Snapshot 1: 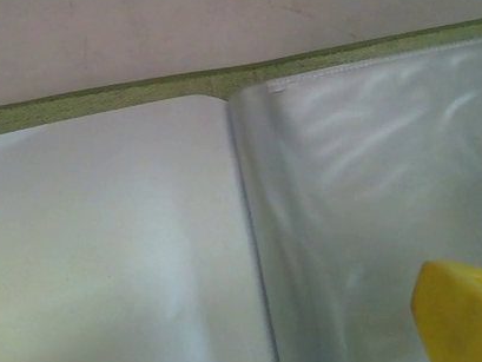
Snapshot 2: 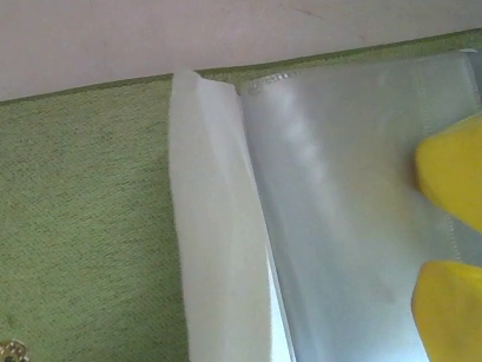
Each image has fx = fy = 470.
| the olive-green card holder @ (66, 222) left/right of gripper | left |
